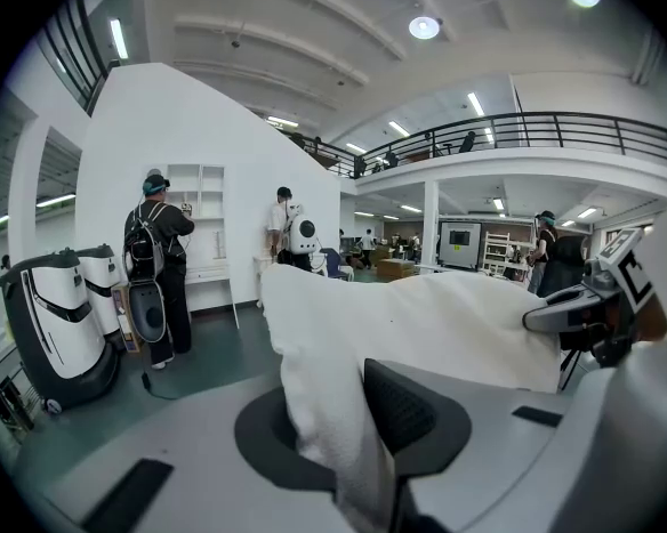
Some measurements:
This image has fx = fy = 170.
- the spot at pixel (302, 142) range from camera: 4.14 meters
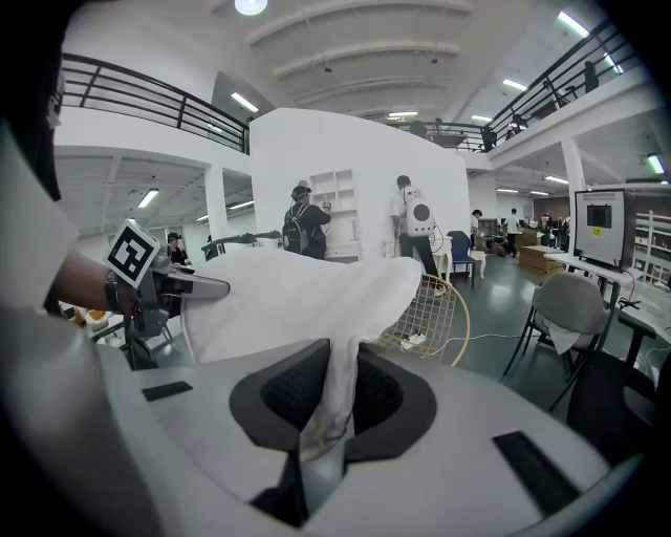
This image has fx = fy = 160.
- the spot at pixel (242, 130) range from camera: 2.60 meters
